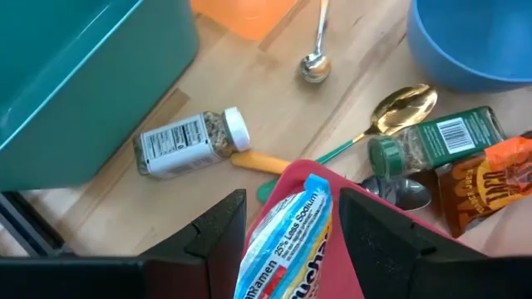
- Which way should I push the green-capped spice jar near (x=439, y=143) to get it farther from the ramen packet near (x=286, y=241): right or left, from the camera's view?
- right
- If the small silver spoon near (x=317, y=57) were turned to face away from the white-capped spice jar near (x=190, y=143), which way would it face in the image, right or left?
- right
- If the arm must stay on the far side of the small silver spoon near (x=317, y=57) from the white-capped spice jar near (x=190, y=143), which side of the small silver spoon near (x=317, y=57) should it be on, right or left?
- right
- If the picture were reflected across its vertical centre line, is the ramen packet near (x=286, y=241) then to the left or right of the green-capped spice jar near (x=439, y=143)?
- right
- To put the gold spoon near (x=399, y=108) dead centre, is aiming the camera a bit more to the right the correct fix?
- yes
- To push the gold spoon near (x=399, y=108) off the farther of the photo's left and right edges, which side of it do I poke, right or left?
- right
